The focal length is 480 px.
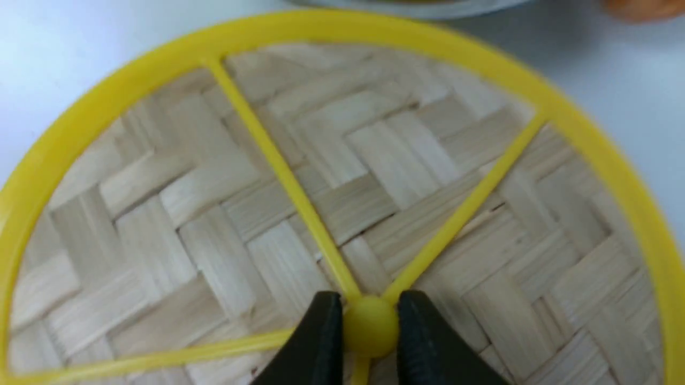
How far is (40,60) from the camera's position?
222 millimetres

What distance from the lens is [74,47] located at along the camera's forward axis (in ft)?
0.73

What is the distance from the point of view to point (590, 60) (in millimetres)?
274

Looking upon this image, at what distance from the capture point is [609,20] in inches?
10.75

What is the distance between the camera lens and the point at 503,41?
26.3 cm

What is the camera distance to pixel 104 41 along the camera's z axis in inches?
8.88

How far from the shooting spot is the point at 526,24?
0.868 feet

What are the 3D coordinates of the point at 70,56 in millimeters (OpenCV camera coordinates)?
(-125, -65, 224)

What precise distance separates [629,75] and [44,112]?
30.8cm

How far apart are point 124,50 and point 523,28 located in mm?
204

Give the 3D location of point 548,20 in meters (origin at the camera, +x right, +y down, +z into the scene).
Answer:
(0.113, -0.097, 0.266)

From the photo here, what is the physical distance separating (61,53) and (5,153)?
53 millimetres

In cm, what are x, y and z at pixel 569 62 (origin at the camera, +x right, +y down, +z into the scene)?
(12.6, -7.5, 27.2)

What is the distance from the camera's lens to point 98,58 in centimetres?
22.6

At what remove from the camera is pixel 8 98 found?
0.22 m
